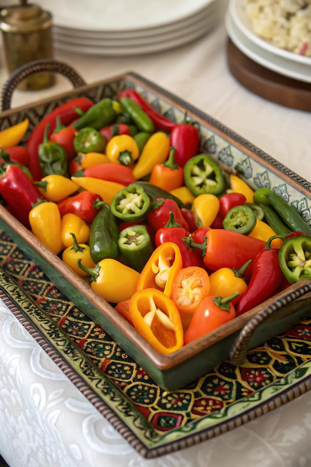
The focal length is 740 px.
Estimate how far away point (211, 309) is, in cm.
76.2
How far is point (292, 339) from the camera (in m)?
0.801
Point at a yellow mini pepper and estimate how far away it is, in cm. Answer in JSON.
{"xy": [112, 279], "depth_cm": 82.6}
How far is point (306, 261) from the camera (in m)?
0.805
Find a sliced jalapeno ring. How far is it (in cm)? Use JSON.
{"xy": [130, 203], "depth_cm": 90.3}
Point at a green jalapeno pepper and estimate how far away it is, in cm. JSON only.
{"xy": [103, 234], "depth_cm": 87.4}
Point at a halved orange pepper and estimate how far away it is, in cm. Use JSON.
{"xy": [157, 319], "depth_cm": 77.9}
